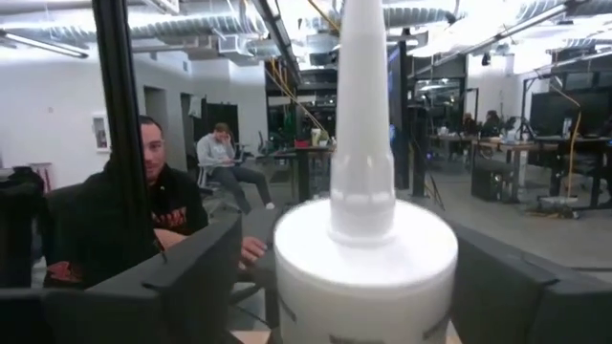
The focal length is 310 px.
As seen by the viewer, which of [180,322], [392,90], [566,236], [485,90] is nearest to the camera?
[180,322]

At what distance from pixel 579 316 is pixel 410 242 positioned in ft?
0.124

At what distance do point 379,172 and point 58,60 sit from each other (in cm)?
568.0

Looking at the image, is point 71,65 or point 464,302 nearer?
point 464,302

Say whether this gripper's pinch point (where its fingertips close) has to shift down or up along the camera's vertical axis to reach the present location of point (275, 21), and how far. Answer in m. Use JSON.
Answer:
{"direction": "up", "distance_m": 1.602}

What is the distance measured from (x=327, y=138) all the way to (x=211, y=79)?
2505 millimetres

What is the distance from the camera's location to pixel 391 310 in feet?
0.241

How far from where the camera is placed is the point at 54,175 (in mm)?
4390

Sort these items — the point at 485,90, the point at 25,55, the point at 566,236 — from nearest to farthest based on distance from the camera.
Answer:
the point at 566,236, the point at 25,55, the point at 485,90

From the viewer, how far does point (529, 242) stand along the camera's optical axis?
3102 mm

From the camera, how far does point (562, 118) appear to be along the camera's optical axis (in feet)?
12.935

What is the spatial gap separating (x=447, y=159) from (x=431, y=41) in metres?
2.357

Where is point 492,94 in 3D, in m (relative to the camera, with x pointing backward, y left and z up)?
(-5.134, -3.165, 1.326)

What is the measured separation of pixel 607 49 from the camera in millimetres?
4185

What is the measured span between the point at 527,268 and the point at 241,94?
556.2 cm

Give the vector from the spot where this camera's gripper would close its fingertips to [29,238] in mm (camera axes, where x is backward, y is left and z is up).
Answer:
(-415, 478, -92)

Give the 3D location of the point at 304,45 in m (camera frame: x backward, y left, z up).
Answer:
(-4.983, -0.021, 2.065)

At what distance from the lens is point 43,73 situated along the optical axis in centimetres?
427.4

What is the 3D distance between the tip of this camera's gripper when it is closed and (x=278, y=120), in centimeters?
514.8

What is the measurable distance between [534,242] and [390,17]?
3.277 metres

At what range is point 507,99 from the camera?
4.995 metres

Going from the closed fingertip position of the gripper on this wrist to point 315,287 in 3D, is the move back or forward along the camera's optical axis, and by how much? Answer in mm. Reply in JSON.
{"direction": "back", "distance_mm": 32}

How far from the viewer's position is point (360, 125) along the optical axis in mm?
78

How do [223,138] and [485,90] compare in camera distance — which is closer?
[223,138]

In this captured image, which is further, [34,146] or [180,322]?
[34,146]

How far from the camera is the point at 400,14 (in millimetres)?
4225

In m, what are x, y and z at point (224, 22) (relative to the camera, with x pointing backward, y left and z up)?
(-4.329, 1.108, 2.121)
